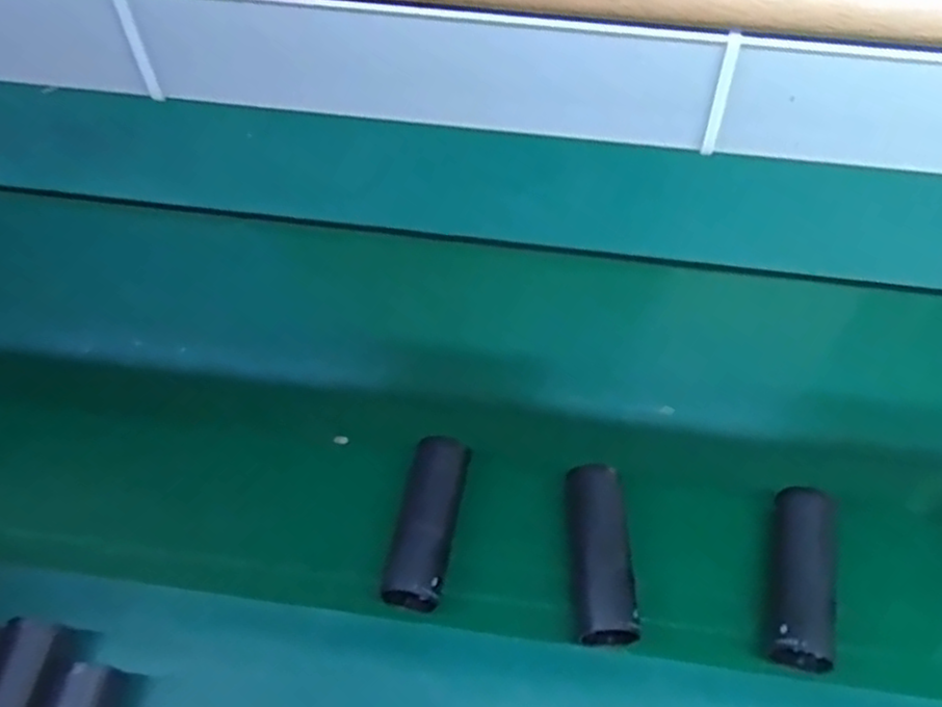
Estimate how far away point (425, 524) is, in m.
0.702
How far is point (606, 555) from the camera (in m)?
0.679
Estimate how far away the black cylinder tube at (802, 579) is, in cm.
69.0
